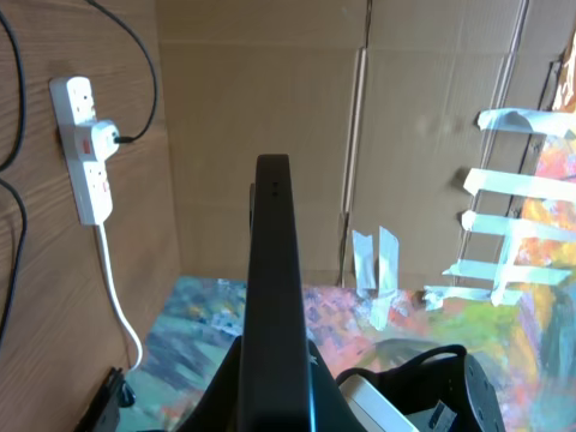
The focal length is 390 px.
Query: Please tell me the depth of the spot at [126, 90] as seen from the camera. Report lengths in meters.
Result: Somewhere near 0.695 meters.
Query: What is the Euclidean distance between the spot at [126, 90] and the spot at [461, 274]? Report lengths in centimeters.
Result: Somewhere around 90.0 centimeters.
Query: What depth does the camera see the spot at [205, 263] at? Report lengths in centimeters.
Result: It's 105.1 centimeters away.
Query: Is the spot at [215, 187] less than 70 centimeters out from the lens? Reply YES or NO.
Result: NO
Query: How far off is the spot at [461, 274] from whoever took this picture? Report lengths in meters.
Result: It's about 1.028 meters away.
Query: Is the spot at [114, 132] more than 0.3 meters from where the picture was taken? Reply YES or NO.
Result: YES
